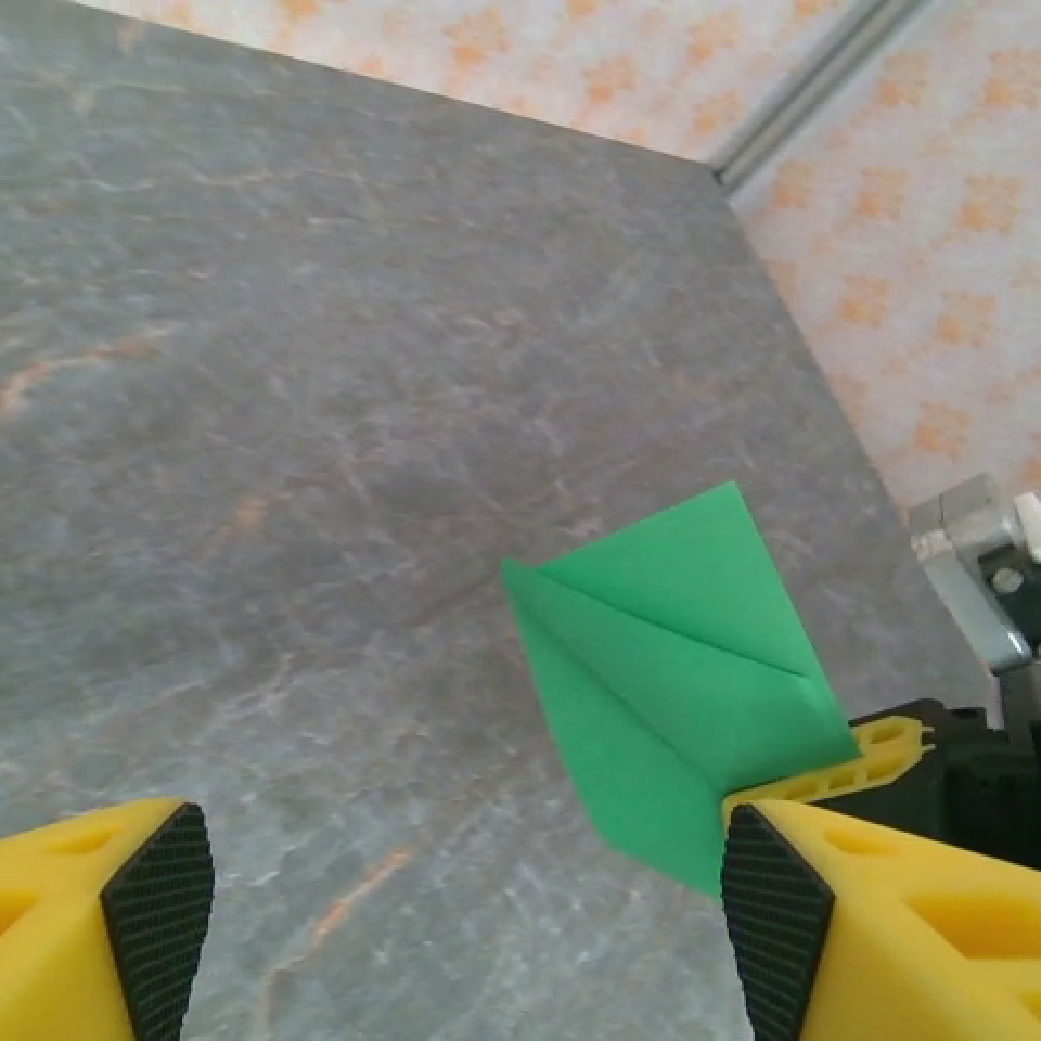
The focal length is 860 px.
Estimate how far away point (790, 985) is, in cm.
7.7
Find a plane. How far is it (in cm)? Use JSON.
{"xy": [684, 673], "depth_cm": 26.2}
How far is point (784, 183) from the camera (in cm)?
84.9
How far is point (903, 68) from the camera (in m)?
0.747
